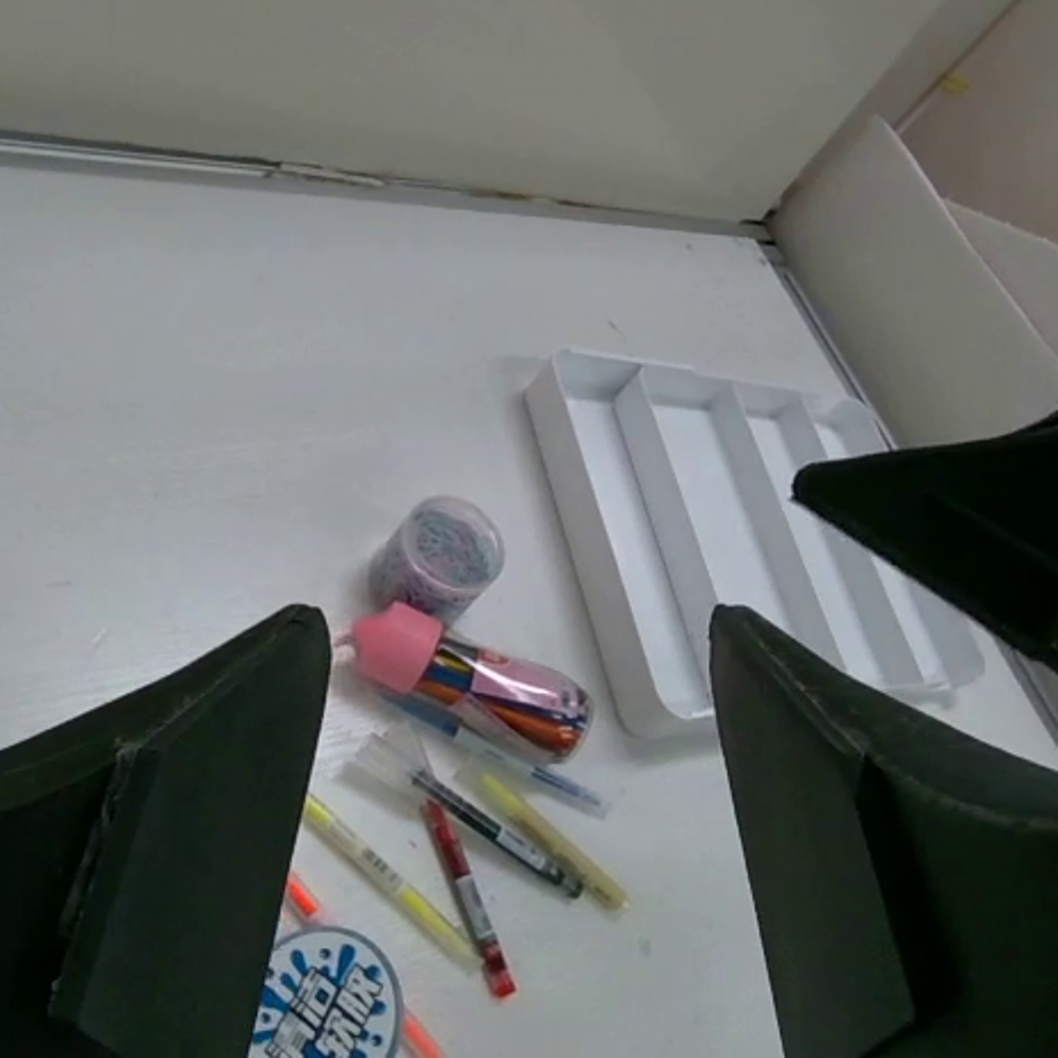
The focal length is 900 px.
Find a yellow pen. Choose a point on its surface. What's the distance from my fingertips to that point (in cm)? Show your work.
Where the fingertips would meet: pixel (515, 620), depth ≈ 14.9 cm
Yellow pen: pixel (511, 806), depth ≈ 46.9 cm
Ahead = object depth − fingertip depth = 46.9 − 14.9 = 32.0 cm
Right of the fingertips ≈ -1.5 cm
Down from the fingertips ≈ 13.2 cm
Distance = √(ahead² + right² + down²) = √(32.0² + (-1.5)² + 13.2²) = 34.6 cm
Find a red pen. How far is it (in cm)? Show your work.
Position in the image: (445, 840)
Edges: (430, 798), (505, 994)
Apparent span = √((505 − 430)² + (994 − 798)²) = 210 px
True span ≈ 9.7 cm
Depth = focal length × true span / apparent span = 900 × 9.7 / 210 = 41.6 cm
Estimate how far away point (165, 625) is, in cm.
43.3
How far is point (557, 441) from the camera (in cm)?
59.8
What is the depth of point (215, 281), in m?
0.553
